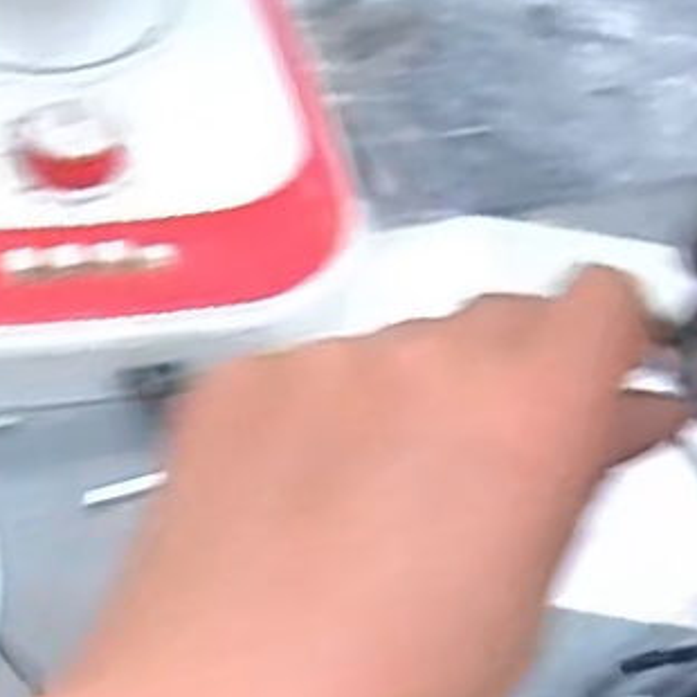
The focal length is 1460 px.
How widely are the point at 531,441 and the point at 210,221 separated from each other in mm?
367

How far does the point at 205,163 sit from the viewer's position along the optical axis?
0.62 metres

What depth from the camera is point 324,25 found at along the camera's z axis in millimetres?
734

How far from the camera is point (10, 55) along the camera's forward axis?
2.083ft

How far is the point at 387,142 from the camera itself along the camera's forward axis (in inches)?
26.73

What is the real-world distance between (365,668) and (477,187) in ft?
1.55

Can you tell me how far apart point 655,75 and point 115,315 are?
33.4 cm

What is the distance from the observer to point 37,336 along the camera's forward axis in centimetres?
57.4

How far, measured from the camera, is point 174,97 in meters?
0.63

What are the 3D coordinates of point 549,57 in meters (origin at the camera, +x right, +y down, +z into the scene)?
(0.098, -0.144, 0.727)

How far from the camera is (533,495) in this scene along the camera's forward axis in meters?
0.26

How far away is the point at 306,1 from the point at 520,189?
0.15 metres

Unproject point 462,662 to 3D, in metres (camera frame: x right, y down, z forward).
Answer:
(0.019, 0.053, 0.252)

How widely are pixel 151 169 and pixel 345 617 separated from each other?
39.5 centimetres

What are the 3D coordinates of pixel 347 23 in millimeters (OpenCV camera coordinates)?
(-1, -164, 736)

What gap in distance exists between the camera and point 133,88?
0.63 m

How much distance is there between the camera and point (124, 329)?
582 mm
